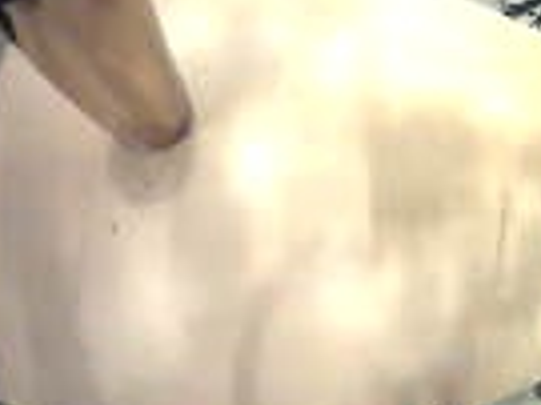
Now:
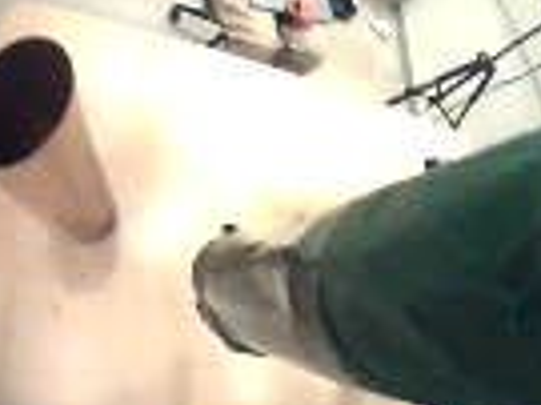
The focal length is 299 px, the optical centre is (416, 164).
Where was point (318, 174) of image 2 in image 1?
[425, 77]
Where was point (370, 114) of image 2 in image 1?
[479, 19]
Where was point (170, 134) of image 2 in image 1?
[255, 30]
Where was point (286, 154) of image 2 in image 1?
[389, 53]
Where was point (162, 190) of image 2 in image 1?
[246, 89]
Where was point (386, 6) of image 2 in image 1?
out of view
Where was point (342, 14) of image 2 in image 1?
out of view
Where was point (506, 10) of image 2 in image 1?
out of view
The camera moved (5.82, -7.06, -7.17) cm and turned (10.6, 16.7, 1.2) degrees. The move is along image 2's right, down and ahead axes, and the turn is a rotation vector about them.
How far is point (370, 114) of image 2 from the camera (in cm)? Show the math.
Same point in image 1: (479, 19)
Lens distortion: too large to triangulate
Depth by eye ~ 72.3 cm
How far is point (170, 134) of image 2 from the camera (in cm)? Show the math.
Same point in image 1: (255, 30)
Lens distortion: too large to triangulate
Depth by eye ~ 38.6 cm
